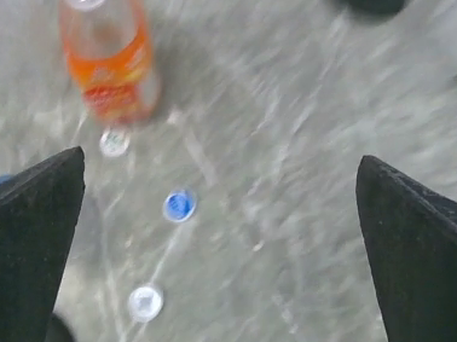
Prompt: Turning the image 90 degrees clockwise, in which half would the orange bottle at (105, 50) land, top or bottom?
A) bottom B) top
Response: B

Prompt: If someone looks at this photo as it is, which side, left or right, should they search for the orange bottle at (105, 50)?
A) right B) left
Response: B

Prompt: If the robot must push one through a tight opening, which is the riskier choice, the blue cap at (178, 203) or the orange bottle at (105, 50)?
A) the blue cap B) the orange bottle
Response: B

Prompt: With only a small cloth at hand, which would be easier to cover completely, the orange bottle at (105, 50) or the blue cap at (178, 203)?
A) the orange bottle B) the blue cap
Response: B

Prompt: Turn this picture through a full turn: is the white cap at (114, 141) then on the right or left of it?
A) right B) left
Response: B

